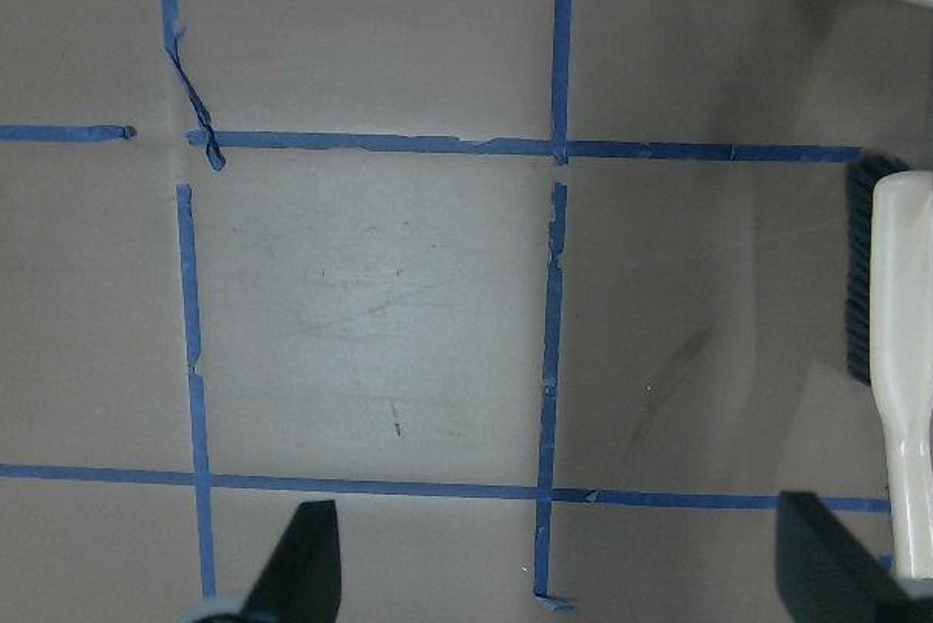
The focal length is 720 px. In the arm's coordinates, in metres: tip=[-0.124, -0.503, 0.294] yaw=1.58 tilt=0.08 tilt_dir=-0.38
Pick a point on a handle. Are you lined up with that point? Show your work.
Handle: pixel (907, 258)
Spot straight below the gripper: (534, 257)
Gap right in the image ≈ 0.207 m
Gap up in the image ≈ 0.006 m
Image right, in the arm's axes = (cos(yaw), sin(yaw)) = (cos(1.58), sin(1.58)) = (-0.009, 1.000)
Image up, in the arm's axes = (-sin(yaw), cos(yaw)) = (-1.000, -0.009)
Move = gap right × image right + gap up × image up = 0.207 × (-0.009, 1.000) + 0.006 × (-1.000, -0.009) = (-0.008, 0.207) m
Goal = tip + move = (-0.124, -0.503) + (-0.008, 0.207) = (-0.132, -0.296) m
Length of the move = √((-0.008)² + 0.207²) = 0.207 m
Lined up (within 0.02 m)? 0.207 ≥ 0.02, so no
